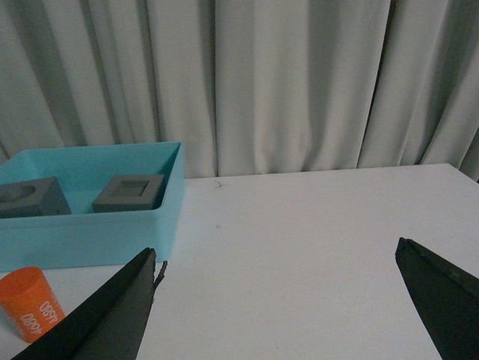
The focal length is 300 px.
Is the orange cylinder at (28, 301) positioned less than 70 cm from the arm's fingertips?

Yes.

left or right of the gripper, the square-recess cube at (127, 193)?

Left.

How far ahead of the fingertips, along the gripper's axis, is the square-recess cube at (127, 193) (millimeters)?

Roughly 330 mm.

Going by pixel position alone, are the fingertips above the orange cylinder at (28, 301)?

Yes.

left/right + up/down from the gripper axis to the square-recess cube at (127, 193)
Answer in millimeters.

Left: 190 mm, down: 183 mm.

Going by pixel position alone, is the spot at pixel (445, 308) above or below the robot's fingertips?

Below.

